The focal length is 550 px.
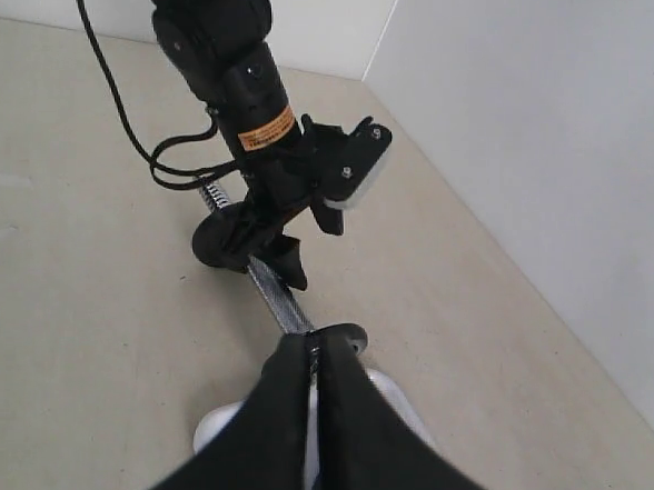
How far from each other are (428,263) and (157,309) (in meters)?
0.351

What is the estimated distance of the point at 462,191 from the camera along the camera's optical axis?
0.863 m

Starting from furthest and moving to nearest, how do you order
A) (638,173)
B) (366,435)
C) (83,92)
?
1. (83,92)
2. (638,173)
3. (366,435)

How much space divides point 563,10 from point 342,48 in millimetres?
440

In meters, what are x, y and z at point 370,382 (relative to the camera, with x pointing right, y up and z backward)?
(0.007, -0.023, -0.092)

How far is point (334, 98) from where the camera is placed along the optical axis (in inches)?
39.56

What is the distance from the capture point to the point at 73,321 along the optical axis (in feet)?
1.498

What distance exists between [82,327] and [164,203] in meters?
0.190

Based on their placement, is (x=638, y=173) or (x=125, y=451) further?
(x=638, y=173)

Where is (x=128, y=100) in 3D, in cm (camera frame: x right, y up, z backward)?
(-26.9, 19.6, -73.8)

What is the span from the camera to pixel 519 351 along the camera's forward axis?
630 mm

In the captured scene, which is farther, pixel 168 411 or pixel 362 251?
pixel 362 251

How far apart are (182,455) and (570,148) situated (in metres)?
0.568

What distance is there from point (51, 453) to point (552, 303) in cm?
59.0

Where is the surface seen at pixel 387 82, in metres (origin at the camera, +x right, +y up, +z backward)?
(0.116, 0.311, -1.040)

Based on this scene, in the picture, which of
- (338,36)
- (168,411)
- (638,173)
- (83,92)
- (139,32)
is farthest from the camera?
(338,36)

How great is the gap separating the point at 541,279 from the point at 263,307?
397 mm

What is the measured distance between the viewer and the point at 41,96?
2.226 feet

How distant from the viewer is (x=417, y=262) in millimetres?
695

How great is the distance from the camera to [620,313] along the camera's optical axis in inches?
25.15

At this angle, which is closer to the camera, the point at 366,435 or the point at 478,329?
the point at 366,435

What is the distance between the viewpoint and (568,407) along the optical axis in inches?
23.16

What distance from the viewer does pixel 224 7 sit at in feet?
1.100
